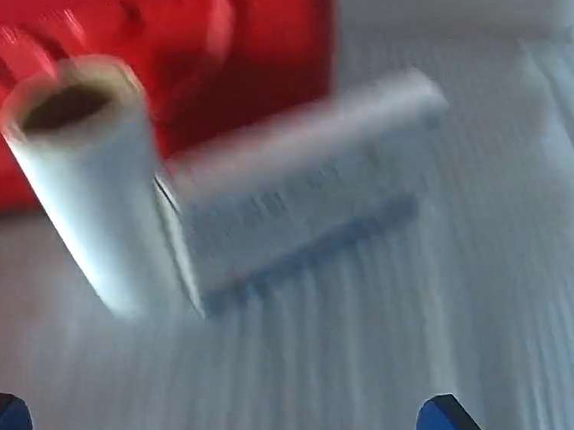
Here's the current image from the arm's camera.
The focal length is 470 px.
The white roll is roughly 0.041 m across.
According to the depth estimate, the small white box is 0.157 m from the camera.
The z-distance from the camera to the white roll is 0.124 m.
